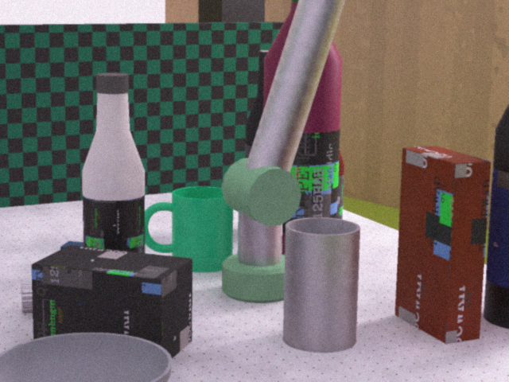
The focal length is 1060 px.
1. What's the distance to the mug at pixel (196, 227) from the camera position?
Depth: 117.1 cm.
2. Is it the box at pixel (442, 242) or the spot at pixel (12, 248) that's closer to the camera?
The box at pixel (442, 242), I think.
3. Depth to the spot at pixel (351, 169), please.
Maybe 529.1 cm.
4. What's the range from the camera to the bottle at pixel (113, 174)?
Approximately 100.1 cm.
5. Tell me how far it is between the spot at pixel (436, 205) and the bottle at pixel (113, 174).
Roughly 30.1 cm in a straight line.
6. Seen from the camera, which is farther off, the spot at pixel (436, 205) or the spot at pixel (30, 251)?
The spot at pixel (30, 251).
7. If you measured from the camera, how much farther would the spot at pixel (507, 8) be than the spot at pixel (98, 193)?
My estimate is 348.6 cm.
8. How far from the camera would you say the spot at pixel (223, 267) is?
109.6 cm.
